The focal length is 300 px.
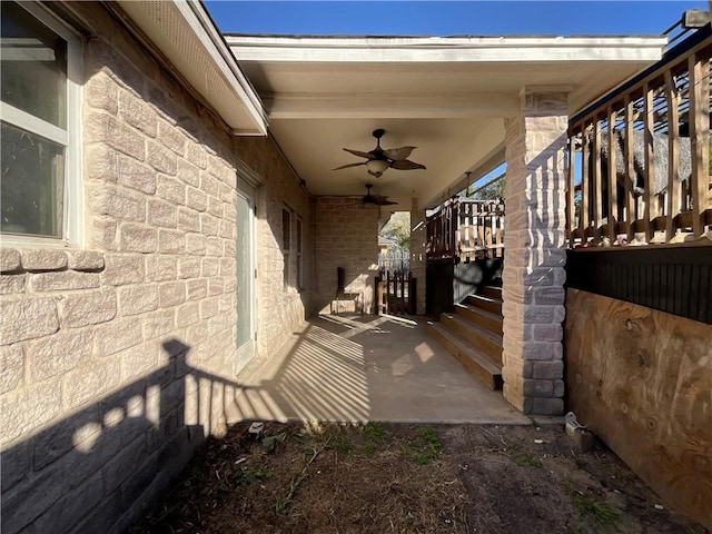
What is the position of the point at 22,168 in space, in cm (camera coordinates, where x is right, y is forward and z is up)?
(-119, 105, 35)

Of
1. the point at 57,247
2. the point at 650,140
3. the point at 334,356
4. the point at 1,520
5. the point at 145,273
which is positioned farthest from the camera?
the point at 334,356

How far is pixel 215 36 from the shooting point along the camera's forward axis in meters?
1.60

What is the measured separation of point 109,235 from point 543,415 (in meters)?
3.19

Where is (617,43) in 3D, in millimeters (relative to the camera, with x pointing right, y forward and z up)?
(1861, 2100, 1584)

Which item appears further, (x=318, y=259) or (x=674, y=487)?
(x=318, y=259)

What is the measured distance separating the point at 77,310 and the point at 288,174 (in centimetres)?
433

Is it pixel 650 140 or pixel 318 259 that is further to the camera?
pixel 318 259

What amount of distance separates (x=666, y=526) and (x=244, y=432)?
251 centimetres

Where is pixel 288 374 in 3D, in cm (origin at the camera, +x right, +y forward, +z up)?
(-76, 332, -121)

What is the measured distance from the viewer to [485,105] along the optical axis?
2.61 m

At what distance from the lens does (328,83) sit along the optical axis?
8.14 feet

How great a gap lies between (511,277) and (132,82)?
115 inches

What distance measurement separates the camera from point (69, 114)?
1.22 meters

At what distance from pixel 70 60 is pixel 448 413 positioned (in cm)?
313

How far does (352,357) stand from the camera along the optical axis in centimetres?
391

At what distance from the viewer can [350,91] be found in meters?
2.60

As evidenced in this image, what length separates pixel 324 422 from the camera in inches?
92.8

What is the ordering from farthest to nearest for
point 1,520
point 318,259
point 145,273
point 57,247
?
1. point 318,259
2. point 145,273
3. point 57,247
4. point 1,520

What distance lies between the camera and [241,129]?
2.56m

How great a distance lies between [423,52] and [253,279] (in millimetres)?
2843

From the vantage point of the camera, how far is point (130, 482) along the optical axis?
1.43 meters
